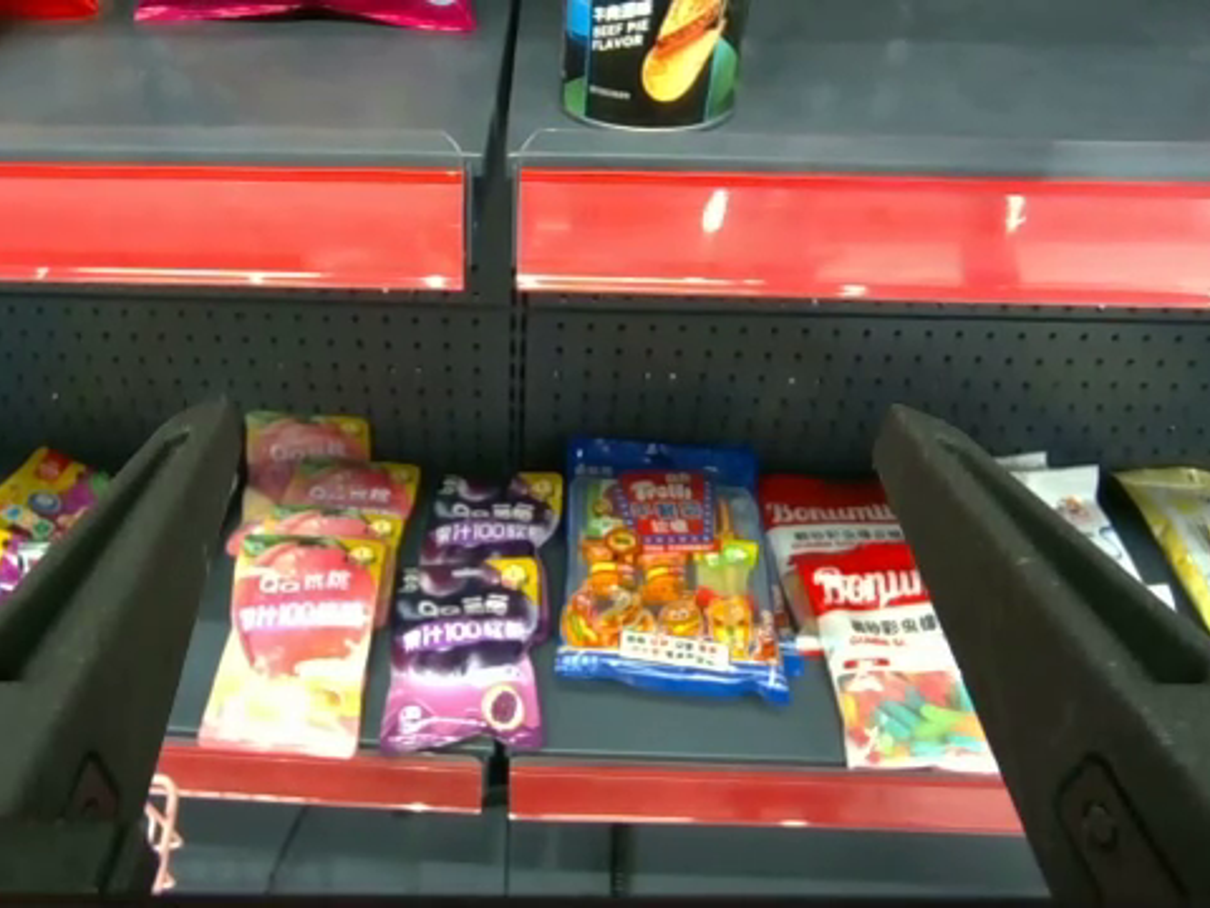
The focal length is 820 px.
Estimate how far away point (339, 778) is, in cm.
55.3
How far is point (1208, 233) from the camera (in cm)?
26.0
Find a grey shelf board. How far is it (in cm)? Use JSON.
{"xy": [1120, 89], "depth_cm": 31.0}
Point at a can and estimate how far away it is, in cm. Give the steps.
Pixel: (649, 49)
Opposite edges: (565, 64), (737, 64)
Apparent span = 737 − 565 = 172 px
Real span ≈ 6.0 cm
Distance = focal length × real span / apparent span = 820 × 6.0 / 172 = 28.6 cm
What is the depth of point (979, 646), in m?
0.101
